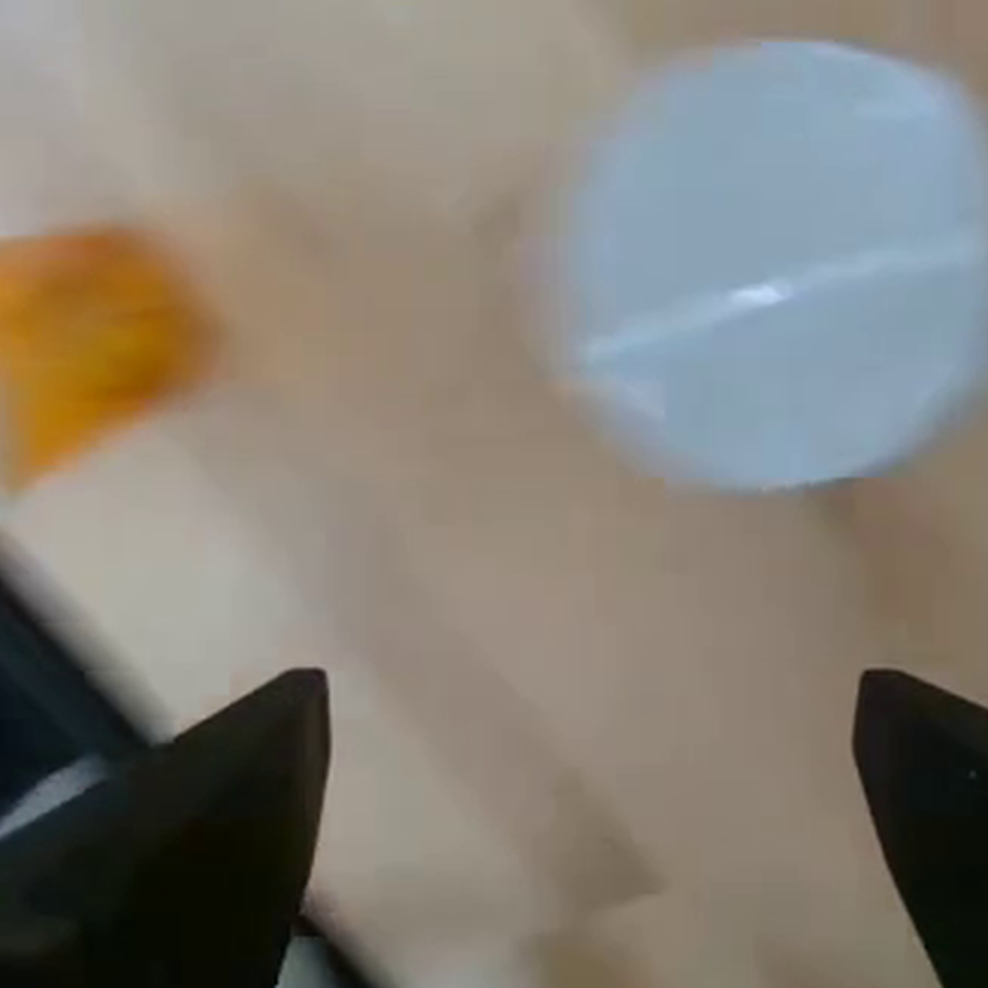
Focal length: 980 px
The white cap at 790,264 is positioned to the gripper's right.
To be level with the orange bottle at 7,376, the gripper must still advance 4.7 centimeters.
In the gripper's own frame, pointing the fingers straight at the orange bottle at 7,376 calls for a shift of 8.6 centimeters to the left and 2.8 centimeters up.
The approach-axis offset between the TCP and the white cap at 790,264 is 0.8 centimeters.
